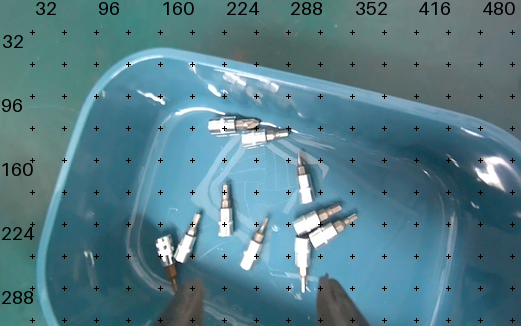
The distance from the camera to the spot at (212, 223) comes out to 20.4 centimeters.
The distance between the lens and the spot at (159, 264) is 20.9 centimeters.
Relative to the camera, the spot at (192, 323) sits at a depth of 8.4 centimeters.
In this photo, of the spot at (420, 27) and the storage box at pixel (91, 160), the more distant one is the spot at (420, 27).
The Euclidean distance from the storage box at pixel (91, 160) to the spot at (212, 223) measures 9.3 centimeters.
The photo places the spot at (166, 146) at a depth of 21.2 centimeters.
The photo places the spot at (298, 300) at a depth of 19.0 centimeters.
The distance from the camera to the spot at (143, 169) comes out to 20.9 centimeters.
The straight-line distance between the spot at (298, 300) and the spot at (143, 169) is 14.9 centimeters.
